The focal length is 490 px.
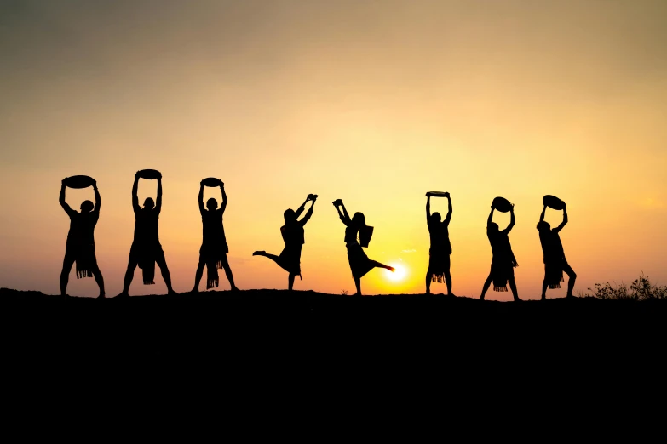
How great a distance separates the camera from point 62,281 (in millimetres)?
11008

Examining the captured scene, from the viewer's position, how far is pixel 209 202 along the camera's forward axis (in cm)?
1187

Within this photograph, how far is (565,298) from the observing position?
13.1 metres

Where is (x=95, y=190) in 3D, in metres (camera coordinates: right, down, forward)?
(-5.45, -0.71, 11.26)

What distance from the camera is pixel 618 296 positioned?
17.1m

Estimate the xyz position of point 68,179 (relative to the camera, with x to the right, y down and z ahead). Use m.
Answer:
(-5.92, -0.96, 10.98)

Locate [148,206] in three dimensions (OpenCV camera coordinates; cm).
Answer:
(-428, -36, 1138)

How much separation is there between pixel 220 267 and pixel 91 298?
9.48 ft

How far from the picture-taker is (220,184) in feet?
38.3

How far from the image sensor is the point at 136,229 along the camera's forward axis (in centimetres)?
1122

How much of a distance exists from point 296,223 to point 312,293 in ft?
6.50

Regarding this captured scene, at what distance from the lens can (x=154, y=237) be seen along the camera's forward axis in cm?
1126

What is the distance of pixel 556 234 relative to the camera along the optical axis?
1324 centimetres

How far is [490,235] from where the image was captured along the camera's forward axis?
42.8 ft
